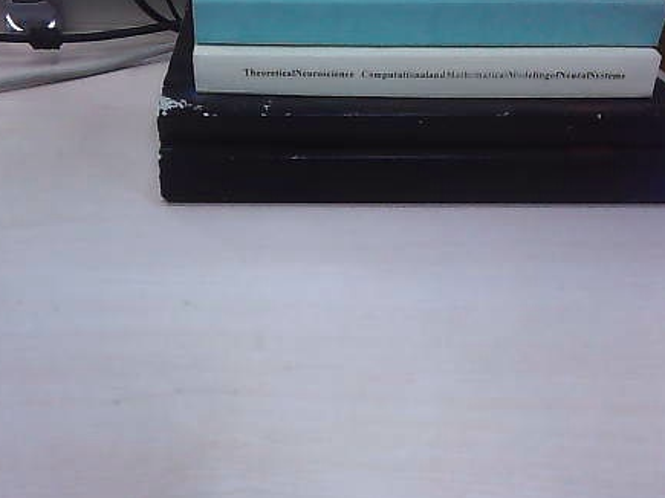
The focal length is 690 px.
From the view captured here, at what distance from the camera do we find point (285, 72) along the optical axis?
373 mm

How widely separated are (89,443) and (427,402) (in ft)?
0.42

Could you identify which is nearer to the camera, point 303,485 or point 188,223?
point 303,485

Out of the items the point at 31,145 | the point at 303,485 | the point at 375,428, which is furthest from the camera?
the point at 31,145

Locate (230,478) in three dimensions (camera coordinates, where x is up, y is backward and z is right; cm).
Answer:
(-7.9, -23.8, -3.5)

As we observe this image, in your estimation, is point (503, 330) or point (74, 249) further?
point (74, 249)

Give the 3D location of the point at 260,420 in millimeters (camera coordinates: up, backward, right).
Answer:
(-65, -259, -27)

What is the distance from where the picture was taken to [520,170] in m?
0.38

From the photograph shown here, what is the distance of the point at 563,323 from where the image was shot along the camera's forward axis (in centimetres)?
31.1

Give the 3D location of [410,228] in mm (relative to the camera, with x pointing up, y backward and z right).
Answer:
(11, -367, 41)

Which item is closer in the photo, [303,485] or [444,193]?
[303,485]

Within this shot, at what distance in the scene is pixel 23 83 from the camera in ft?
1.62

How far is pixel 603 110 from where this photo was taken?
37.7 cm

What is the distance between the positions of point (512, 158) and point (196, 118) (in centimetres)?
16.9

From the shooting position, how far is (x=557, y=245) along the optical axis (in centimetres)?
35.9

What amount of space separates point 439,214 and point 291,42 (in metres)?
0.12

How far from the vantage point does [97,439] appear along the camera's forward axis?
0.816 ft

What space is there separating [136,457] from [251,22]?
23.4 cm

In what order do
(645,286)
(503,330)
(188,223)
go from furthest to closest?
(188,223) > (645,286) > (503,330)

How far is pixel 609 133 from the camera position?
14.91 inches

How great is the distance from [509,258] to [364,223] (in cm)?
7.6

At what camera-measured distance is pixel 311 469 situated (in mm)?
242

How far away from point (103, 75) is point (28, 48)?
84mm
